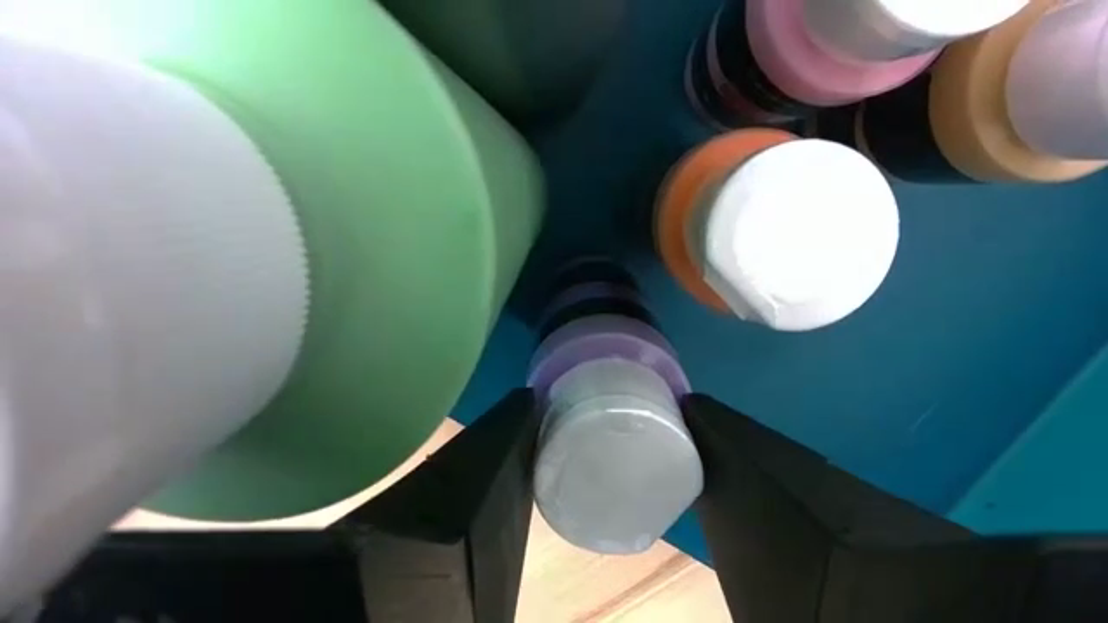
Can the hand, opened 4 centimetres, get around the ribbed white cap at pixel [617, 464]? True or false?
True.
